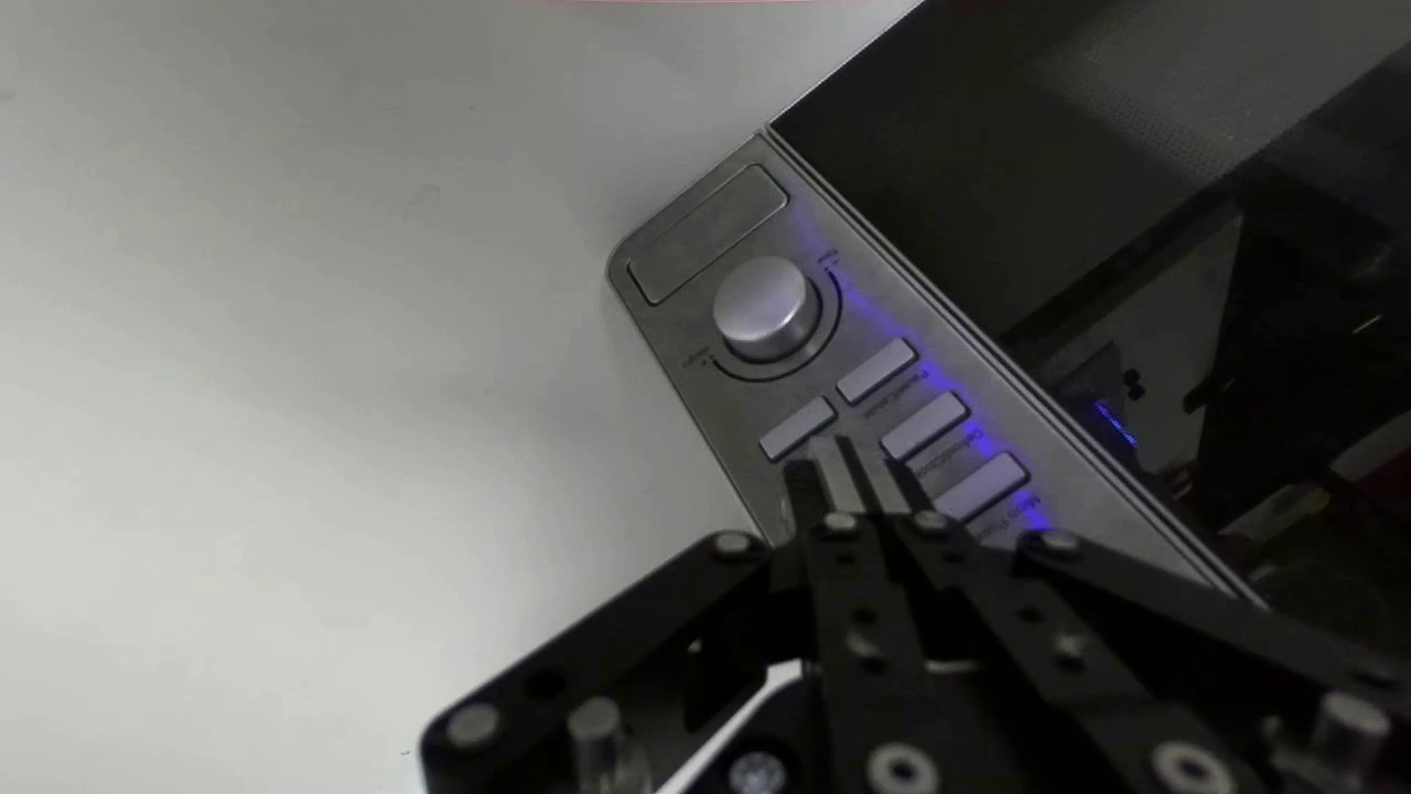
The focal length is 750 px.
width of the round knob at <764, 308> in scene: 1.2 in
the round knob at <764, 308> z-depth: 8.8 in
